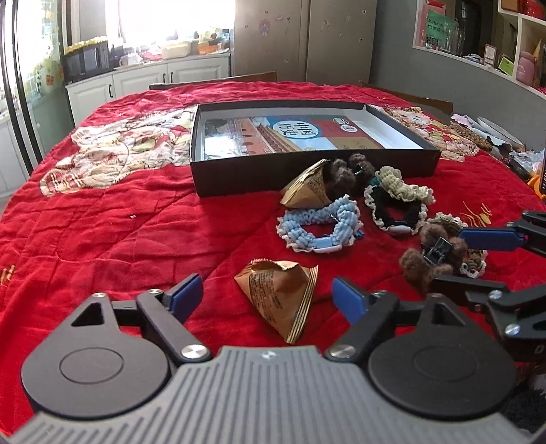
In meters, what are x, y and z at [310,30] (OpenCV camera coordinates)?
(0.242, -1.125, 1.217)

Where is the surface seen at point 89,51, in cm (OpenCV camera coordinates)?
(-136.8, -125.0, 124.0)

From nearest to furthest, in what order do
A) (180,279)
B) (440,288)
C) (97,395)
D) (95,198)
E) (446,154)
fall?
(97,395) → (440,288) → (180,279) → (95,198) → (446,154)

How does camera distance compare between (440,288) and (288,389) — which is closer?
(288,389)

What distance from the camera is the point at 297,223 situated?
0.205m

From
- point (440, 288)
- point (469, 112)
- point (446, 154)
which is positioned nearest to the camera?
point (440, 288)

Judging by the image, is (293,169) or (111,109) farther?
(111,109)

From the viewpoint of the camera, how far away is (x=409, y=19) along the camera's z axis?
0.989m

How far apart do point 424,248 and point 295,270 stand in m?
0.118

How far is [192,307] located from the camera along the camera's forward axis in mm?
121

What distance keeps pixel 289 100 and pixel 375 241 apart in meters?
0.315

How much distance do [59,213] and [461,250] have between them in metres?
0.403

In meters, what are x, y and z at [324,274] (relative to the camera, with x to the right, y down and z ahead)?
(0.040, 0.042, 0.181)

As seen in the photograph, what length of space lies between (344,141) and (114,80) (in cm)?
191.1

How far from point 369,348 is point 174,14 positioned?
2.484 metres

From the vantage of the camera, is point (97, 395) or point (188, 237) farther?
point (188, 237)

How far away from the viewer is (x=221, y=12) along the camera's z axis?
1612 mm

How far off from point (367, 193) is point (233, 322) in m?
0.164

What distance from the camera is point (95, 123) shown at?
456 mm

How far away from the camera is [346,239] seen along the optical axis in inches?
7.27

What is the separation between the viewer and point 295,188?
0.214 meters

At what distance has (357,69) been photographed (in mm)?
1418

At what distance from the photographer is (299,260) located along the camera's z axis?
0.626 feet
